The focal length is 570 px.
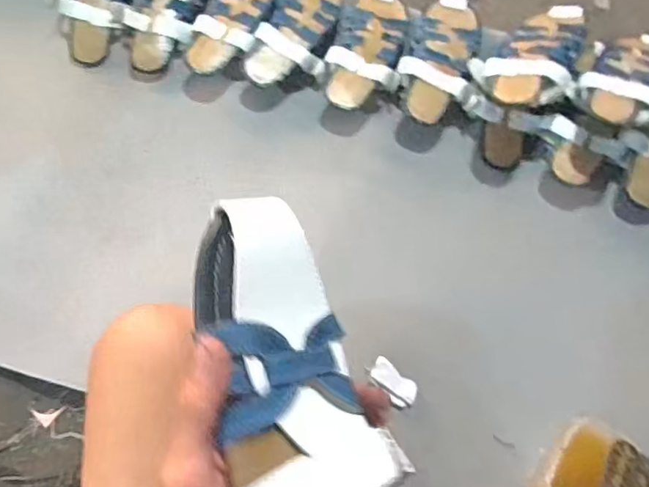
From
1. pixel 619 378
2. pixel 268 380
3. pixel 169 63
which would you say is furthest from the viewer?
pixel 169 63

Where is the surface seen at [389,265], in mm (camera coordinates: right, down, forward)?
(84, 31, 818)

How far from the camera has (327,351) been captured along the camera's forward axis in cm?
29.9

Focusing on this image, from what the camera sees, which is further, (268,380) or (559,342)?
(559,342)

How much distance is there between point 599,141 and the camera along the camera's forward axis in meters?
0.822

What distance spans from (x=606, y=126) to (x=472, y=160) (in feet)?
0.549

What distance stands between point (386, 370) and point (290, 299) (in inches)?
14.89

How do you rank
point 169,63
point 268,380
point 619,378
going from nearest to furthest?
point 268,380 < point 619,378 < point 169,63

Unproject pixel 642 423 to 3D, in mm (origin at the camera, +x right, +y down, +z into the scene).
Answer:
(362, 211, 722)

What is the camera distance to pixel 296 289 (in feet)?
0.966

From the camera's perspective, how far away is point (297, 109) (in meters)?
0.853

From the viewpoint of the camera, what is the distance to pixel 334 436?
0.276 metres

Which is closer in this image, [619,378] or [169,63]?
[619,378]

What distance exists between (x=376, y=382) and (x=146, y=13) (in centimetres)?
63.6

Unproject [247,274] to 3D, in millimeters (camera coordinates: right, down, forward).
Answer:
(-40, 16, 277)

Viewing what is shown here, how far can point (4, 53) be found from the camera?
2.588ft

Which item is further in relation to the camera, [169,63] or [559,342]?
[169,63]

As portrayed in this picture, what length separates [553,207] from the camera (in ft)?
2.669

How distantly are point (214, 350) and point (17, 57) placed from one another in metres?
0.749

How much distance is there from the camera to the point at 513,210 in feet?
2.649

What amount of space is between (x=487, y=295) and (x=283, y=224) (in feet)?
1.828

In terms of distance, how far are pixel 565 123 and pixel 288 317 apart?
0.663 m

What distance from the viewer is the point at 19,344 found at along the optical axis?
2.109ft
